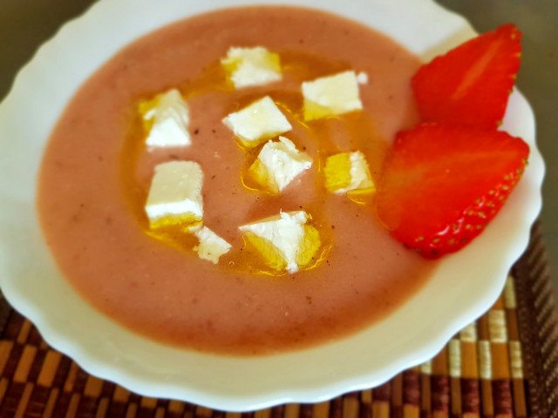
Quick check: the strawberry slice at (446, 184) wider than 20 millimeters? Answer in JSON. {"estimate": true}
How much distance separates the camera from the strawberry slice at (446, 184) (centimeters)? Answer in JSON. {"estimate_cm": 20.9}
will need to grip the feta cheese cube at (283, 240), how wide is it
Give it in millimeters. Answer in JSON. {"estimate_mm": 20}
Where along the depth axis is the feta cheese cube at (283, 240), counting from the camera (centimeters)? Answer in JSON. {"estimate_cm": 20.2}
